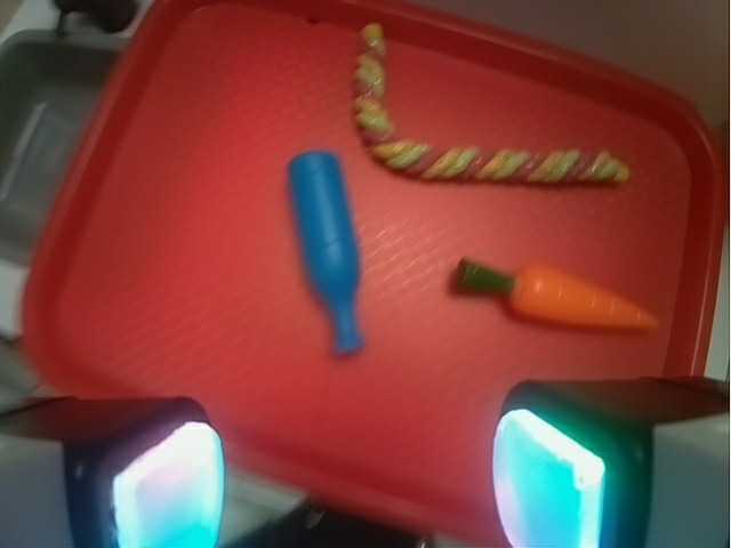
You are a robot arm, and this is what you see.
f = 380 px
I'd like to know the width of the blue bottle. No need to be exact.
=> I'd say 3 cm.
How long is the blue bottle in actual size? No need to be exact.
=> Approximately 11 cm.
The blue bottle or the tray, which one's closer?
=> It looks like the blue bottle is nearer.
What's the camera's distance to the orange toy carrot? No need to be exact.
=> The camera is 21 cm from the orange toy carrot.
